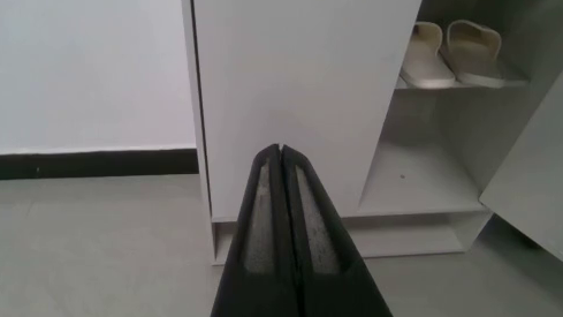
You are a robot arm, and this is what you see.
Q1. Which one is deeper in the image, the spot at 278,43 or the spot at 161,84?
A1. The spot at 161,84

Q2. Which one is deeper in the image, the floor near 54,273 or the spot at 373,70?
A2. The floor near 54,273

Q3. Which one is deeper in the image, the spot at 160,268 or the spot at 12,187?
A3. The spot at 12,187

